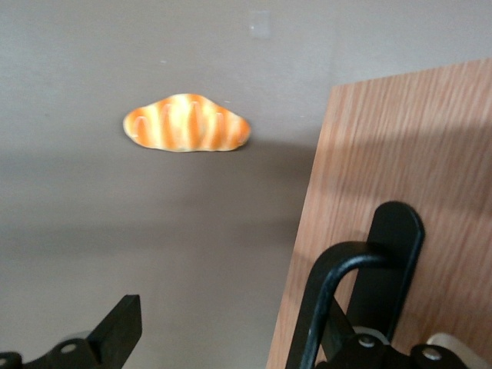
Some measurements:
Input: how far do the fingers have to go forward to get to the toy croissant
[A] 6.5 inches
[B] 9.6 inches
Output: A
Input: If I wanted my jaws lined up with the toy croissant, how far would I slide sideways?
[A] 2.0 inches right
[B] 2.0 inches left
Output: B
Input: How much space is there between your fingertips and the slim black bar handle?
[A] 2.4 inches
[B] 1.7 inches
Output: A
